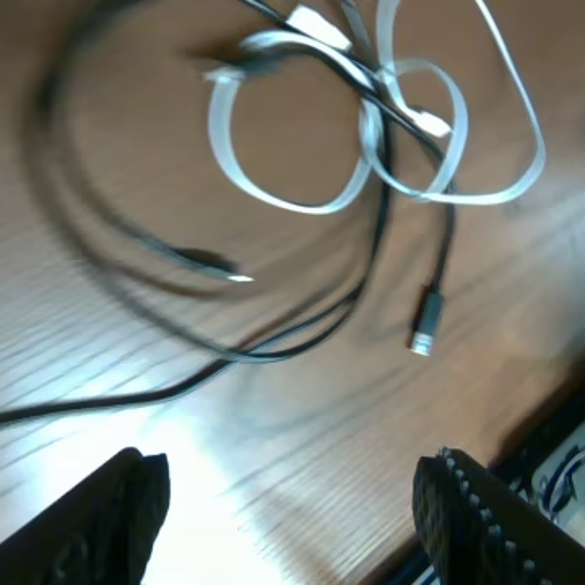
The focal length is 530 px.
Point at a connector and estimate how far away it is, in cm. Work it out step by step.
Position in the image: (431, 303)
Opposite edges: (417, 354), (434, 289)
Apparent span = √((434 - 417)² + (354 - 289)²) = 67 px
Real span ≈ 4.2 cm
Distance from the camera = focal length × real span / apparent span = 530 × 4.2 / 67 = 33.2 cm
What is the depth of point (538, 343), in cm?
40.1
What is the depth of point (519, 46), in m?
0.344
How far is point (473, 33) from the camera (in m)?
0.323
